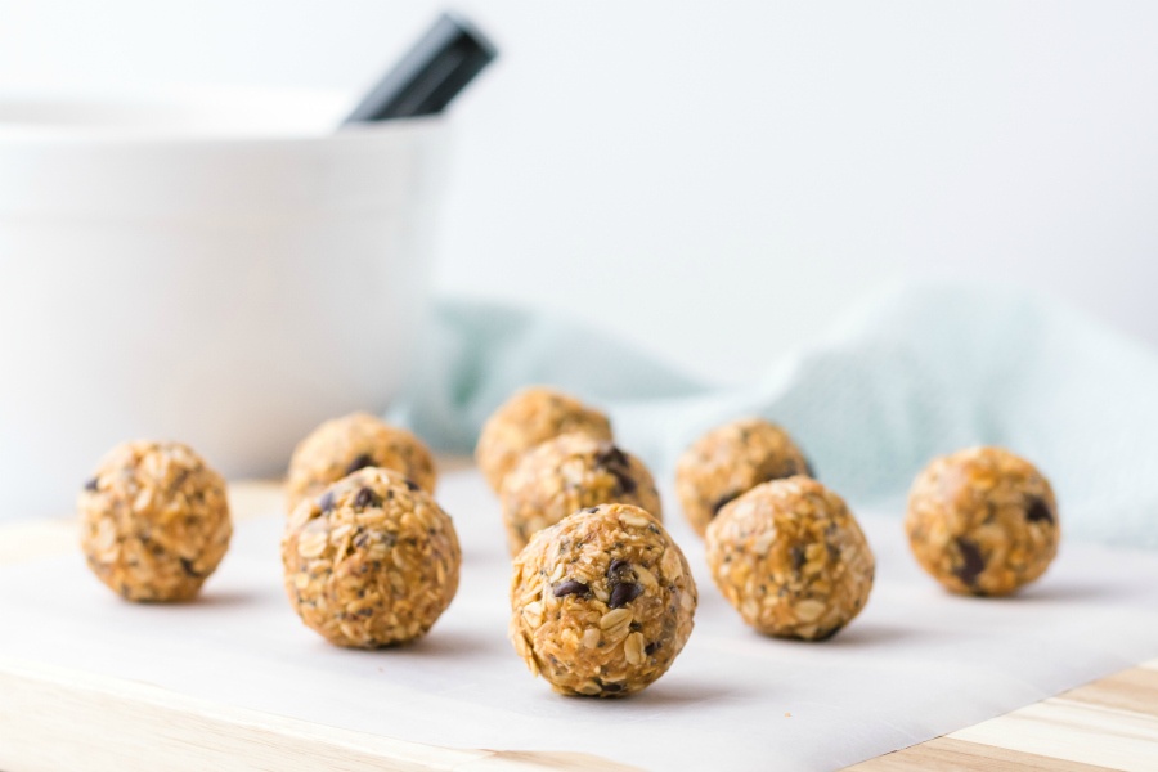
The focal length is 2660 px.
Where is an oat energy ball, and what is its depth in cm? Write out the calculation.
Pixel: (601, 602)
Edge pixels: (555, 690), (647, 515)
Span in the image = sqrt((647 - 555)^2 + (690 - 515)^2) = 198 px
Real span: about 4.0 cm
Distance from the camera = focal length * real span / span in the image = 2660 * 4.0 / 198 = 53.7 cm
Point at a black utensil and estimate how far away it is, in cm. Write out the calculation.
Pixel: (429, 72)
Edge pixels: (344, 122), (481, 34)
Span in the image = sqrt((481 - 344)^2 + (122 - 34)^2) = 163 px
Real span: about 4.6 cm
Distance from the camera = focal length * real span / span in the image = 2660 * 4.6 / 163 = 75.1 cm
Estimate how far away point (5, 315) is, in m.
0.714
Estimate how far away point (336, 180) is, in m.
0.729
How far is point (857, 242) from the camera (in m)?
0.915
